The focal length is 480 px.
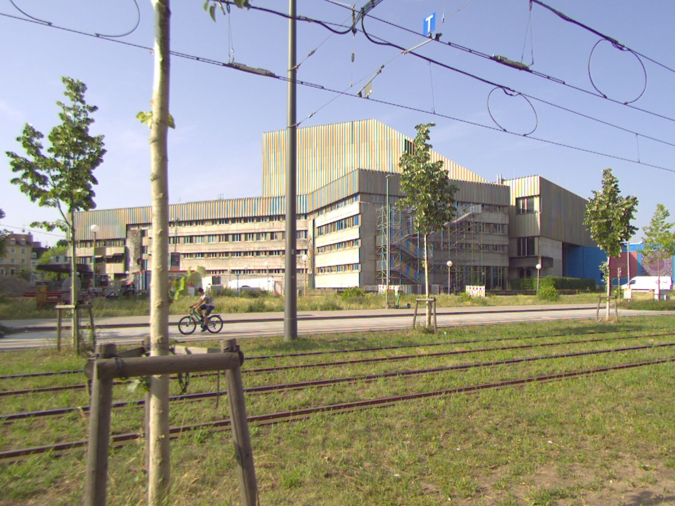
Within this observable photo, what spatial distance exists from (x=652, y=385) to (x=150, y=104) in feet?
25.2

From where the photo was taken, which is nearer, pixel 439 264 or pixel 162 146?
pixel 162 146

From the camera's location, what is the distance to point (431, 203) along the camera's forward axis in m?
15.2

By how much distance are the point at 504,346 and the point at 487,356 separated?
51.0 inches

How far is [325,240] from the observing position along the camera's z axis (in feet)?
235

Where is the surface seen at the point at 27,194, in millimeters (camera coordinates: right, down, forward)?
(-6733, -1215, 10714)

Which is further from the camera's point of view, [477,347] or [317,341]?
[317,341]

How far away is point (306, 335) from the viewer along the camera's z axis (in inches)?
518

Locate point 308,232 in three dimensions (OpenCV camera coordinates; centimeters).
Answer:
(-461, -316, 7763)

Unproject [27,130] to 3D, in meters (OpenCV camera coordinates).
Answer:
(-6.51, -2.47, 10.41)

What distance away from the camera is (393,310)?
27.1 metres

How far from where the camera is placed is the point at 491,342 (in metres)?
11.2

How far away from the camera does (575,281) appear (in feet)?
235

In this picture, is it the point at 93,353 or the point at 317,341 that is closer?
the point at 93,353

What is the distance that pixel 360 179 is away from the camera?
61.6 meters

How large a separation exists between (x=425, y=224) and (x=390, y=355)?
659 cm

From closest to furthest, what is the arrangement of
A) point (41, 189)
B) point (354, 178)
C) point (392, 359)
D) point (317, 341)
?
1. point (392, 359)
2. point (41, 189)
3. point (317, 341)
4. point (354, 178)

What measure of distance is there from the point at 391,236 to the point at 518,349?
50.5 metres

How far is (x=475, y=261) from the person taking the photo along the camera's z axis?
6865cm

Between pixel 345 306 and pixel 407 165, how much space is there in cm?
1432

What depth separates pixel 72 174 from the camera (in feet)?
35.0

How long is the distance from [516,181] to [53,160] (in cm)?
7251

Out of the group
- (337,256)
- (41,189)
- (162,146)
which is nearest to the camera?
(162,146)
